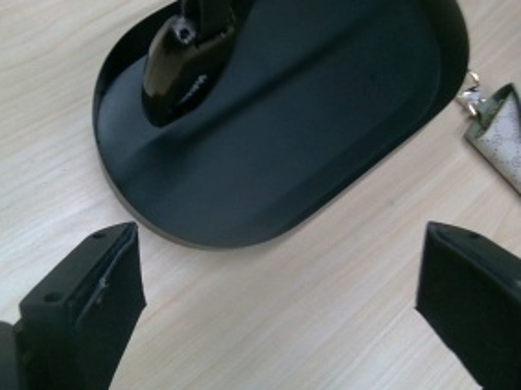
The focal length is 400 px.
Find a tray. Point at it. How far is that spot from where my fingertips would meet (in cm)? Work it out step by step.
Where the fingertips would meet: pixel (275, 247), depth ≈ 11.4 cm
Tray: pixel (293, 138), depth ≈ 28.1 cm
Ahead = object depth - fingertip depth = 28.1 - 11.4 = 16.7 cm
Right of the fingertips ≈ 2.7 cm
Down from the fingertips ≈ -6.5 cm
Total distance = √(ahead² + right² + down²) = √(16.7² + 2.7² + (-6.5)²) = 18.1 cm
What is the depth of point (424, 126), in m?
0.291
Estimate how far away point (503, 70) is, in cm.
35.1
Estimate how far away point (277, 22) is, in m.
0.291
